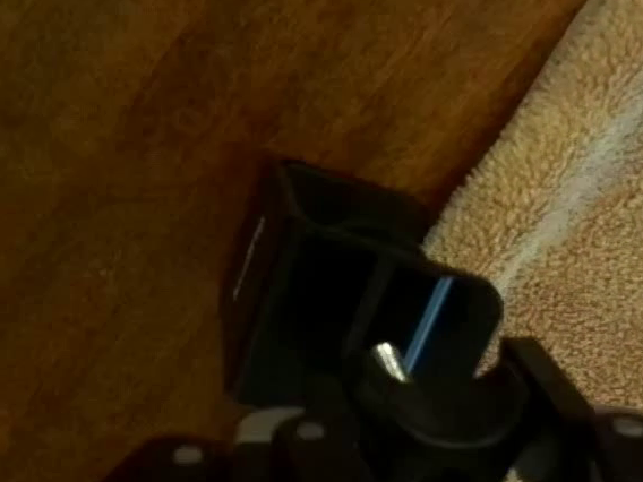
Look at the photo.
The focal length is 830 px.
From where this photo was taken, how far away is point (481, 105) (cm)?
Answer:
24.4 centimetres
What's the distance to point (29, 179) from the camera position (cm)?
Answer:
23.2 centimetres
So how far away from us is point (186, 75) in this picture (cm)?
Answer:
22.9 centimetres
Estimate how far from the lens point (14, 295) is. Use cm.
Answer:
24.3 centimetres
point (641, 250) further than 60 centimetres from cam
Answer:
no
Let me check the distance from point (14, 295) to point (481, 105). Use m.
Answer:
0.148 metres
